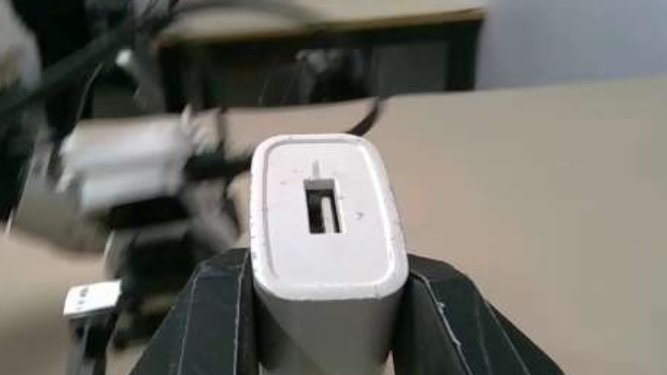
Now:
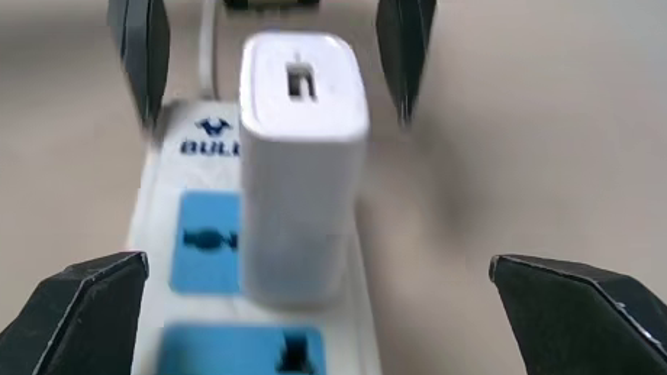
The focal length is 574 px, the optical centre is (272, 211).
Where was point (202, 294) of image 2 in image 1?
out of view
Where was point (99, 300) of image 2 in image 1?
on the gripper
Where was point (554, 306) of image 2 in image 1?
on the gripper
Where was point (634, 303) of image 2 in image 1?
on the gripper
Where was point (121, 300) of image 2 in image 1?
on the gripper
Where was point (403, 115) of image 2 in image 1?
out of view
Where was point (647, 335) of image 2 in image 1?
on the gripper
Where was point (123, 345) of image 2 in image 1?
on the gripper
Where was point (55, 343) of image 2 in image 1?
on the gripper
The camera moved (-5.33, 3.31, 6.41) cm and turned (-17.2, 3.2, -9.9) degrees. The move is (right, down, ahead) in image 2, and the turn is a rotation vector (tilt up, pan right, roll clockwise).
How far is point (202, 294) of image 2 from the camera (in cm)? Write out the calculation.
Same point in image 1: out of view, so can't triangulate
Depth ≈ 12.1 cm
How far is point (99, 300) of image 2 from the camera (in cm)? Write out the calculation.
Same point in image 1: it moves with the camera, so can't triangulate
Depth ≈ 7.8 cm
